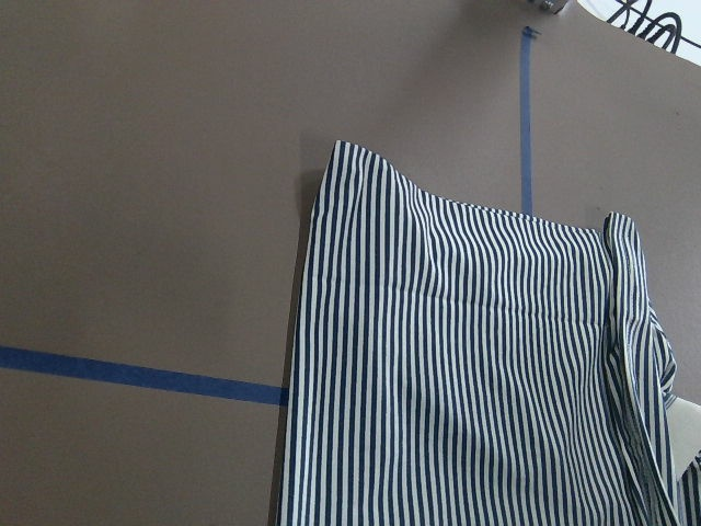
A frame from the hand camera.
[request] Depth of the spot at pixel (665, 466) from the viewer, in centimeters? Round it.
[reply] That's 35 cm.
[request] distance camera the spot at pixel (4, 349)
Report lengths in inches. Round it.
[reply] Close to 10 in.
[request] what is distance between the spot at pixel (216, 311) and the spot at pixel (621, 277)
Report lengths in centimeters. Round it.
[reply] Just about 30 cm.
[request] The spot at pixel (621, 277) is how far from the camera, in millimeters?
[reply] It's 390 mm away.
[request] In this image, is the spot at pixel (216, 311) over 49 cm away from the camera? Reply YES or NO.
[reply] NO
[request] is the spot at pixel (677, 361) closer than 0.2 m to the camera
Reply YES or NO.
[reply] NO
